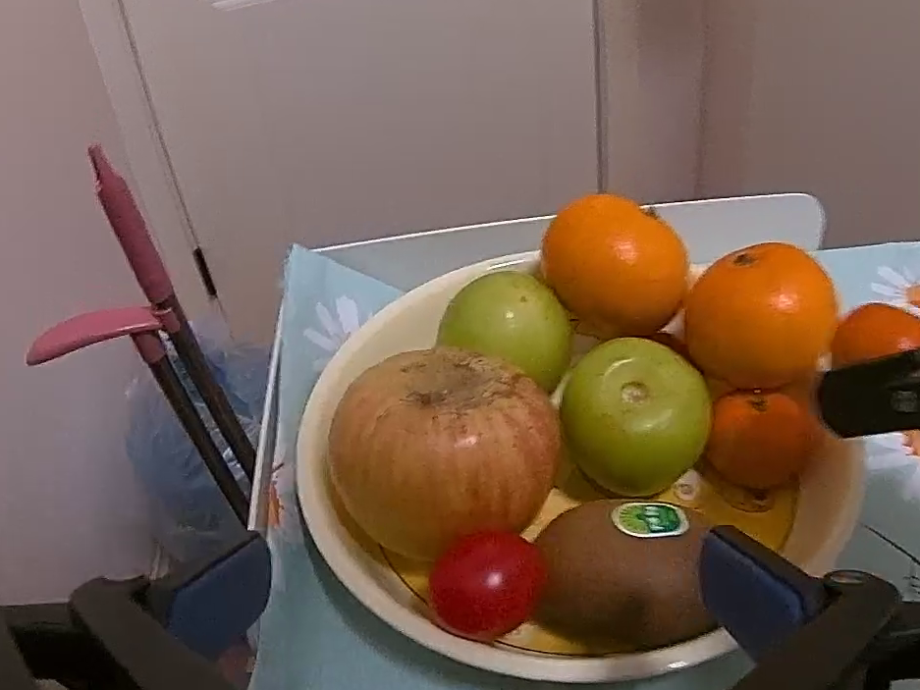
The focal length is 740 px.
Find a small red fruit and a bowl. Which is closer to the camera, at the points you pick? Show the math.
Small red fruit: at (485, 585), depth: about 19.0 cm
Bowl: at (807, 518), depth: about 22.6 cm
Comparison: 19.0 < 22.6
Answer: small red fruit
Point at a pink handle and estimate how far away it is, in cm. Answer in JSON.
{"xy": [103, 324], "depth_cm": 44.5}
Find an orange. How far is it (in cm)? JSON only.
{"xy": [764, 310], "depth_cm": 23.5}
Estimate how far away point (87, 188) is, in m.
0.979
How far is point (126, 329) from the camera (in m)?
0.449
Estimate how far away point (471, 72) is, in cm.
112.9
